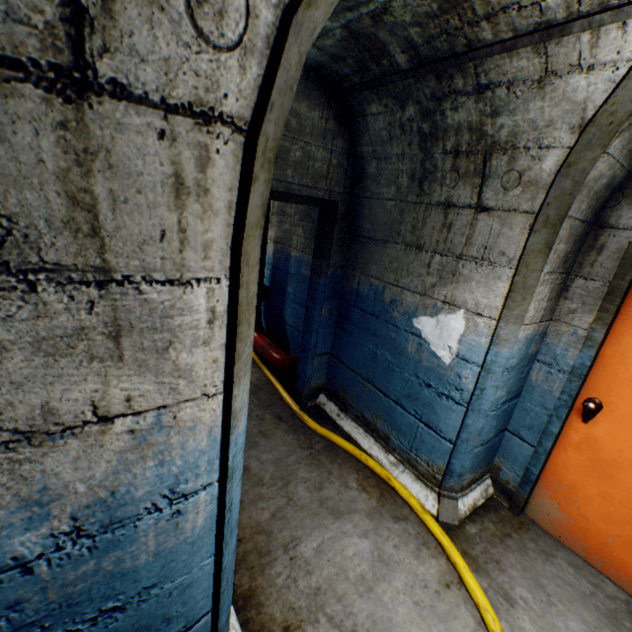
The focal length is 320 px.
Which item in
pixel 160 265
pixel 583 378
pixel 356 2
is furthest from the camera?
pixel 583 378

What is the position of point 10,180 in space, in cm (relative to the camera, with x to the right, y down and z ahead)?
(-49, -22, 51)

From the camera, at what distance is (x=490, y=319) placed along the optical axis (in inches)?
81.4

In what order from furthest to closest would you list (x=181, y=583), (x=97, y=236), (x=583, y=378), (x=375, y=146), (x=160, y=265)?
(x=375, y=146), (x=583, y=378), (x=181, y=583), (x=160, y=265), (x=97, y=236)

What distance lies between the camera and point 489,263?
203 centimetres

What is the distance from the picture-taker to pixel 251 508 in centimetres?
231

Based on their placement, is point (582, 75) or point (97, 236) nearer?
point (97, 236)

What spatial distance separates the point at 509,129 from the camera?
5.75 feet

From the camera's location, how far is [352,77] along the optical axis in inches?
86.1

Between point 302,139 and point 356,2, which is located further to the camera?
point 302,139

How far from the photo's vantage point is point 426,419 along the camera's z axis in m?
2.53

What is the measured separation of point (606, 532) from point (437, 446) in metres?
1.18

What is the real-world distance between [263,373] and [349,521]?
7.05 feet

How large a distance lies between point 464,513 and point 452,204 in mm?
2332

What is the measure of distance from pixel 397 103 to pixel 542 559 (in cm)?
336

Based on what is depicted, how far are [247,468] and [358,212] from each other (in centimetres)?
245

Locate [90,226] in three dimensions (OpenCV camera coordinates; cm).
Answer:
(-42, -17, 59)

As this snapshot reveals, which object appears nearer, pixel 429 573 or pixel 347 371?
pixel 429 573

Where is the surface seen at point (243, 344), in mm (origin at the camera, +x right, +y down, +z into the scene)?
(-210, 81, 912)

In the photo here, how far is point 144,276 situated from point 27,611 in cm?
89

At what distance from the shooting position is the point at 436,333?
2.38 m

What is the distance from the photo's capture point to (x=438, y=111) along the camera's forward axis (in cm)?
198

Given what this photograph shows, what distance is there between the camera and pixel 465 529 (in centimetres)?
239
